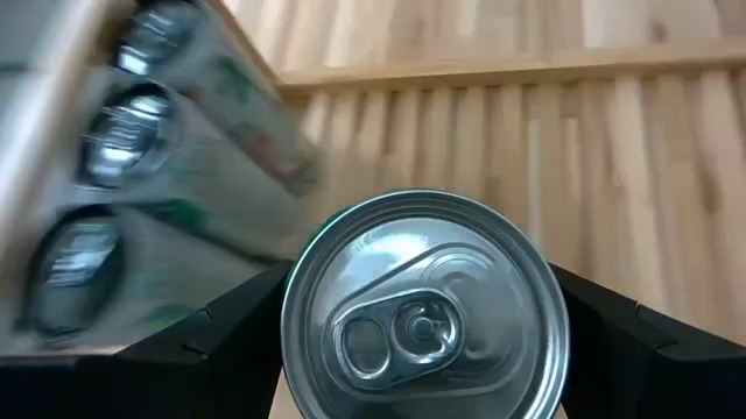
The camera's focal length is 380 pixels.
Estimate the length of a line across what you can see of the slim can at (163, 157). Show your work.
Actual size ≈ 12.1 cm
Opposite edges: (85, 135), (296, 196)
Size in pixels = √((296 − 85)² + (196 − 135)²) = 220 px
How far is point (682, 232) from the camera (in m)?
0.240
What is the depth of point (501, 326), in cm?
7.4
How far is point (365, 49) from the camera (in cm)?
35.2
